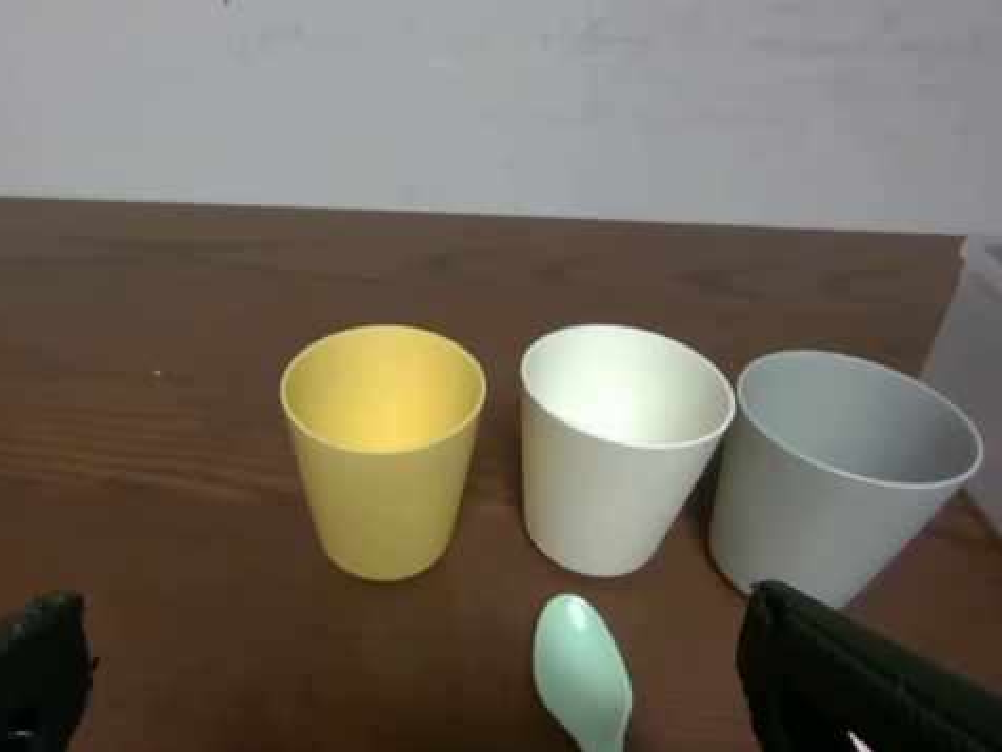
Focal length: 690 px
Q: Length of the yellow cup? Answer in centimeters. Digits only.
A: 10.1
Q: Would you mind estimating how wide the yellow cup is? Answer in centimeters. Digits only.
A: 6.6
